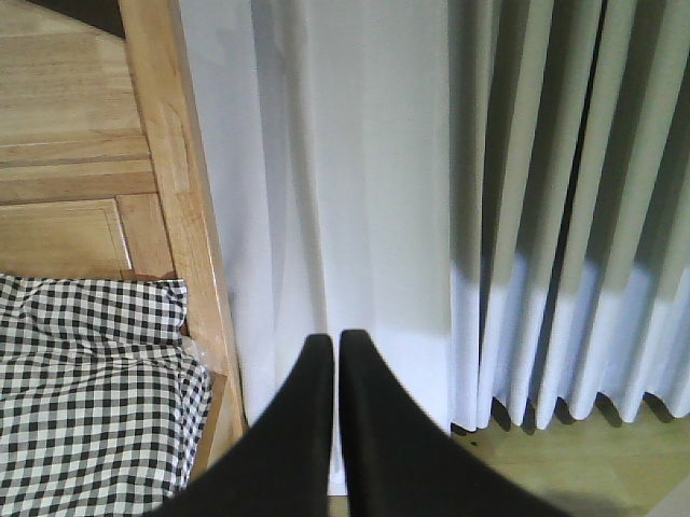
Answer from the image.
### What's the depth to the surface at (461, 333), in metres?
1.150 m.

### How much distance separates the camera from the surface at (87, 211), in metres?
Depth: 0.806 m.

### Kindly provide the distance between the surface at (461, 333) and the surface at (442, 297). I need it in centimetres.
The distance is about 21.4 cm.

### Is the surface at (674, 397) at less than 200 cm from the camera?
Yes.

